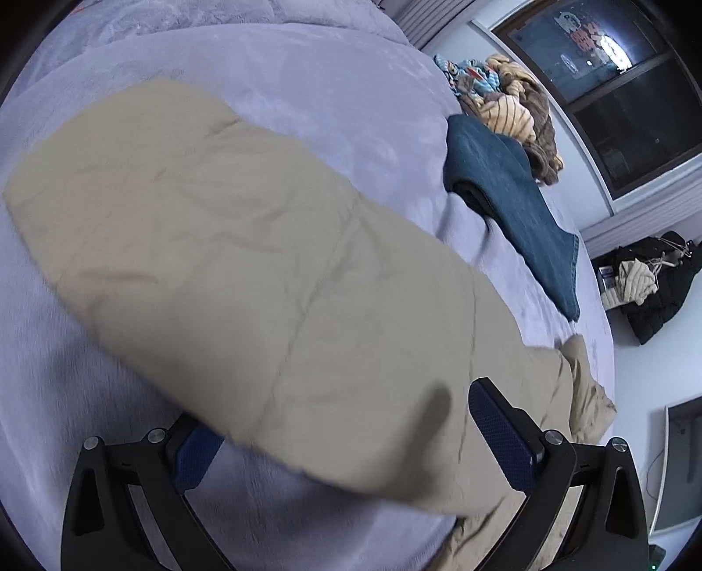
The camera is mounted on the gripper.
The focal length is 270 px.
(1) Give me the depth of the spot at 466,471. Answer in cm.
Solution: 12.3cm
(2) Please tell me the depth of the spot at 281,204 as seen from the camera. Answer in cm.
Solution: 12.8cm
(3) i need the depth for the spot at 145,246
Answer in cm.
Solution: 8.5cm
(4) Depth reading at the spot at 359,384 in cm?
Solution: 10.8cm
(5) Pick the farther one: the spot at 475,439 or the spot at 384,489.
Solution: The spot at 475,439
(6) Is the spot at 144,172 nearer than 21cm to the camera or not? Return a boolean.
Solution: True
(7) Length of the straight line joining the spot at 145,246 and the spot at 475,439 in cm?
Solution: 19.1cm
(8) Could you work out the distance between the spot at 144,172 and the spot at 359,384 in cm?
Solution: 14.1cm
